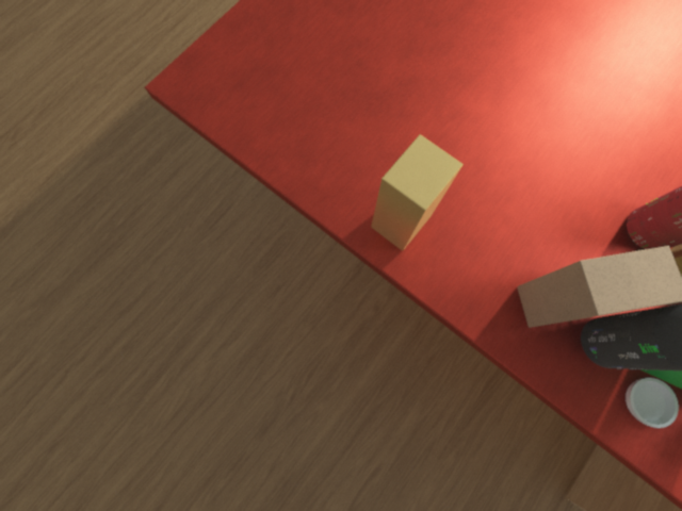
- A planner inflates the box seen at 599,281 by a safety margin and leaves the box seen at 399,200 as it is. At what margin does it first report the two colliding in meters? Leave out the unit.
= 0.148
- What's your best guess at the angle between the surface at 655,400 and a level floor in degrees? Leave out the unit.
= 0
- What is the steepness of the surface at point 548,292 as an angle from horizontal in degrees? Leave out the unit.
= 90
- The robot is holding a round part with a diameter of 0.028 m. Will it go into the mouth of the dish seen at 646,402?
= yes
